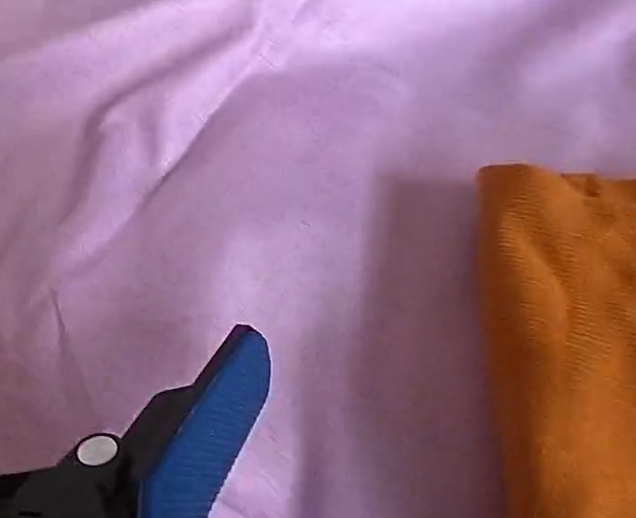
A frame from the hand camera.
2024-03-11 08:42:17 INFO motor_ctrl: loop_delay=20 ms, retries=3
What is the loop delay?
20 ms
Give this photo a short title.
Gripper Near Orange Cloth
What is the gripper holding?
Nothing visible
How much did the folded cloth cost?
I can't tell its price from the photo.
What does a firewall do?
It filters network traffic to block unwanted connections.
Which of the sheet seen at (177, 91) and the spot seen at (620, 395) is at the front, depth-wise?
the spot seen at (620, 395)
